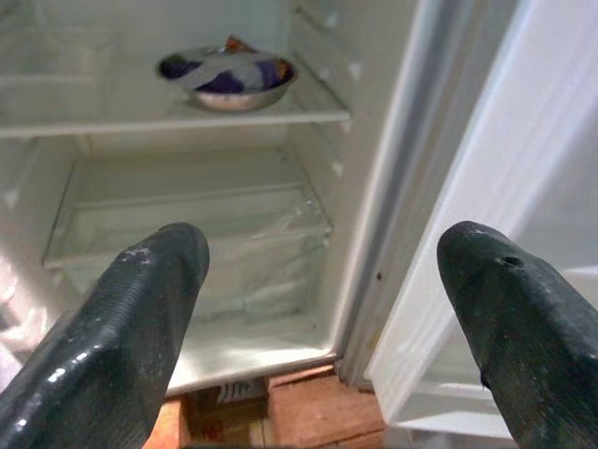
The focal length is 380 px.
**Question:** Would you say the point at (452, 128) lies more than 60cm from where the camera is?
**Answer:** no

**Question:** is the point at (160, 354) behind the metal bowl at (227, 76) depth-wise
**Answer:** no

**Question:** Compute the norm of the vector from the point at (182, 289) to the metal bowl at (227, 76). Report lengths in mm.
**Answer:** Just about 384mm.

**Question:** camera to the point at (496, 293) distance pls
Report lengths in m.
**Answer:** 0.076m.

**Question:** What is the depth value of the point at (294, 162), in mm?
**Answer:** Depth: 697mm.

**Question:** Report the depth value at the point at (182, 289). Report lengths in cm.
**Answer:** I'd estimate 8.3cm.

